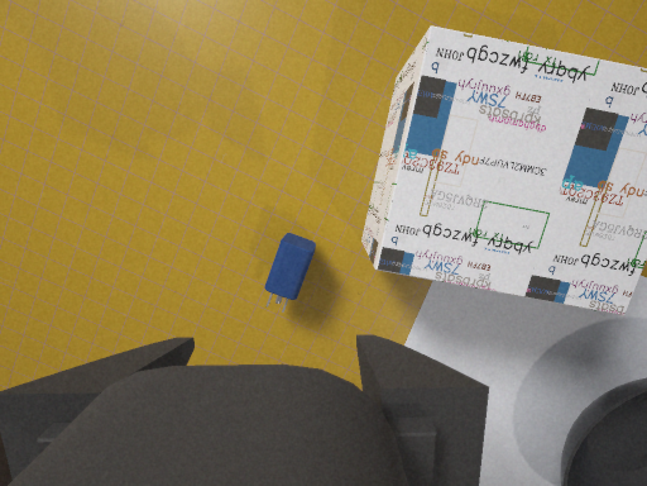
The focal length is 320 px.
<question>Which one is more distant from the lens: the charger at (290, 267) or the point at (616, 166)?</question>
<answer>the charger at (290, 267)</answer>
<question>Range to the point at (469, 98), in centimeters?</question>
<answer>16.2 cm</answer>
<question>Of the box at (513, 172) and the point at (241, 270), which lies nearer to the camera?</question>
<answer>the box at (513, 172)</answer>
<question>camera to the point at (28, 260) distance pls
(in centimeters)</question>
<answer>27.3 cm</answer>
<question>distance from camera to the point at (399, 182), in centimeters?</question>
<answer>17.1 cm</answer>
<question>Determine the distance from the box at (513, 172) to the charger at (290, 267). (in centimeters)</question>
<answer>14.7 cm</answer>
